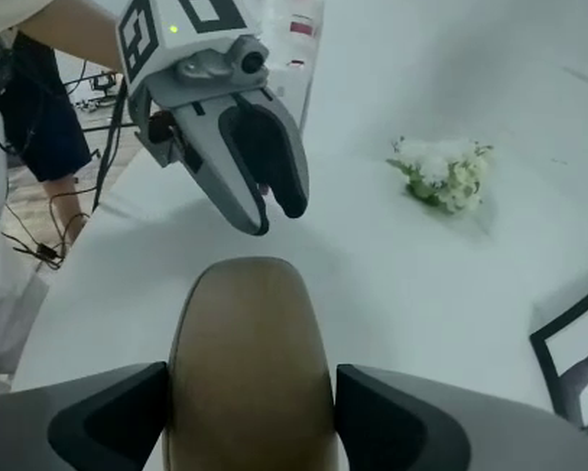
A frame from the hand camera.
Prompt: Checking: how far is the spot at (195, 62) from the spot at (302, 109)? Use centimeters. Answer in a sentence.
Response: As the crow flies, the spot at (195, 62) to the spot at (302, 109) is 137.3 cm.

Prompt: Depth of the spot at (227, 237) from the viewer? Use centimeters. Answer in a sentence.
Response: The spot at (227, 237) appears at a camera distance of 20.4 cm.

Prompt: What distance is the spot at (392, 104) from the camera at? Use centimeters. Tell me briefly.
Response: The spot at (392, 104) sits 59.8 cm from the camera.

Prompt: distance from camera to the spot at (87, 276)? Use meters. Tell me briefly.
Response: The spot at (87, 276) sits 0.135 m from the camera.

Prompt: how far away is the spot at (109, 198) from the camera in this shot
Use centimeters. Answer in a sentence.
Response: The spot at (109, 198) has a depth from the camera of 20.8 cm.

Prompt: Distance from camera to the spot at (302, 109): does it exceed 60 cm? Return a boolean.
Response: True

